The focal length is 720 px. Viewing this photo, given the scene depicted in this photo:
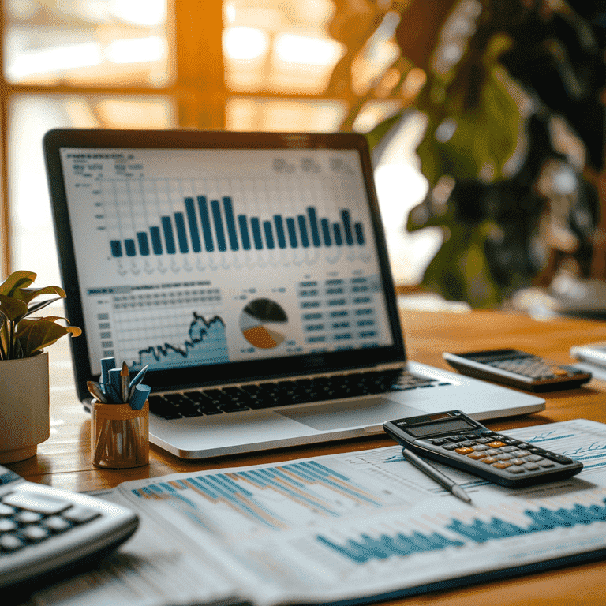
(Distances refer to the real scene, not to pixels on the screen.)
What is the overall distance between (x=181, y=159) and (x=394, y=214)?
2.57 metres

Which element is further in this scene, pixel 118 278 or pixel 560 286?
pixel 560 286

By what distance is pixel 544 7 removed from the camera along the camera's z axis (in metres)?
2.66

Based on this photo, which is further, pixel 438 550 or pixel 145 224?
pixel 145 224

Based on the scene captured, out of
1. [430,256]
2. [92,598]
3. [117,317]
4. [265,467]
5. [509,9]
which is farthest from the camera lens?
[430,256]

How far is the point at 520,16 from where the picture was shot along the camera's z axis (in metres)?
2.60

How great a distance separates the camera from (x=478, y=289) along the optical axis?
2623mm

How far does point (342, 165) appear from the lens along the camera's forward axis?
1.05m

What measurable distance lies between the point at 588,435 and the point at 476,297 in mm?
1930

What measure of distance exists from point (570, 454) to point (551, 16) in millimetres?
2316

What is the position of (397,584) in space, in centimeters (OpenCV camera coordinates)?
(6, 17, 43)

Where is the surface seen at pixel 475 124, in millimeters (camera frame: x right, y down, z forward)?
(594, -615, 2490)

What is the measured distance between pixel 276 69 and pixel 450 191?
1.12 m

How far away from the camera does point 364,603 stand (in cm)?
42

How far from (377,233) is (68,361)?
0.51 metres

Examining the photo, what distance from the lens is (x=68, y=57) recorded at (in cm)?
294

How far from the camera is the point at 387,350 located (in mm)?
1009

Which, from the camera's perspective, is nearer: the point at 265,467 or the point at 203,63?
the point at 265,467

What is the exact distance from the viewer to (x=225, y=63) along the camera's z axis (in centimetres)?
311

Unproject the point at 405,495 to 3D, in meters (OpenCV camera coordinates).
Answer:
(0.08, 0.15, 0.56)

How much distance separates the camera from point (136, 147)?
93 centimetres

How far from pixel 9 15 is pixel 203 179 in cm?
233

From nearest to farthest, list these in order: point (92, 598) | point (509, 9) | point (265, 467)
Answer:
point (92, 598) → point (265, 467) → point (509, 9)
